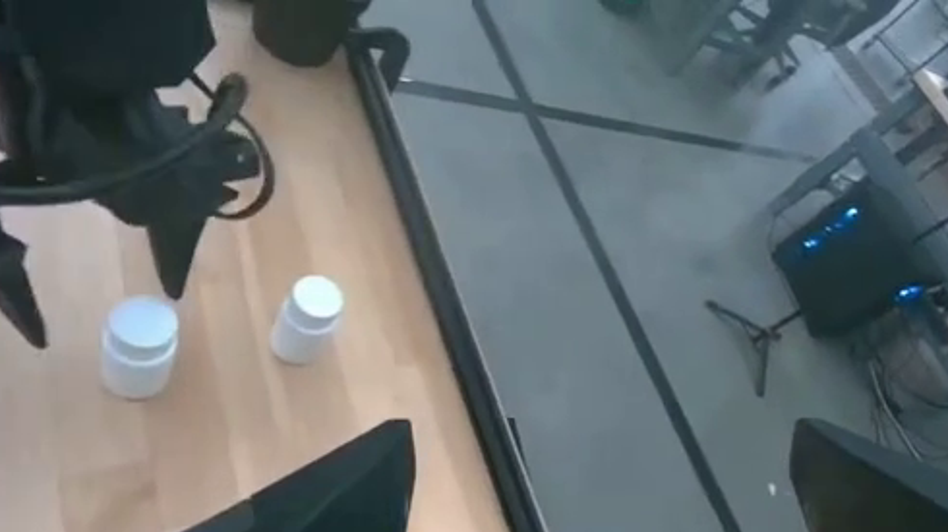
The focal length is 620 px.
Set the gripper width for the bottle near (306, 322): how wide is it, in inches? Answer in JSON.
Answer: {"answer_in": 1.5}
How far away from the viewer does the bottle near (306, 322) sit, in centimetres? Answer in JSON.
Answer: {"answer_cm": 44.8}
